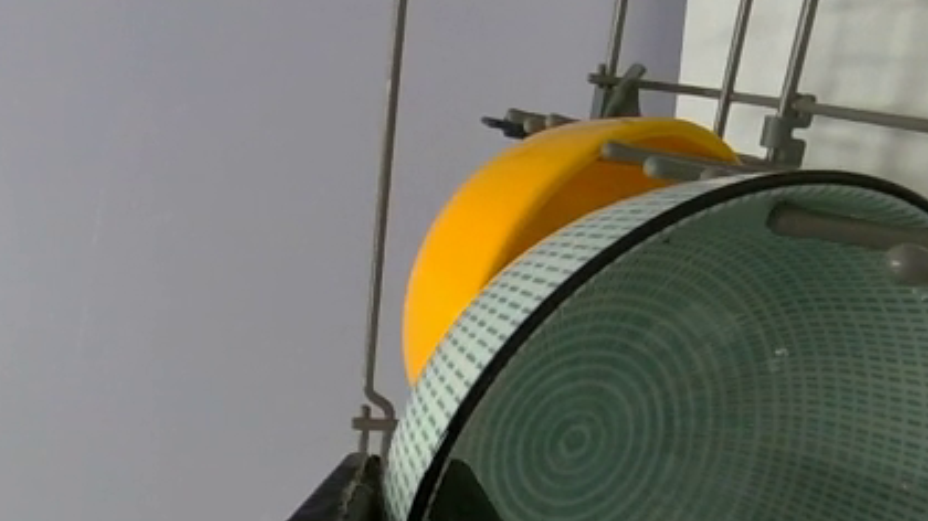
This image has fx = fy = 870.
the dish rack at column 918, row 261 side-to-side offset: Right by 6.6 cm.
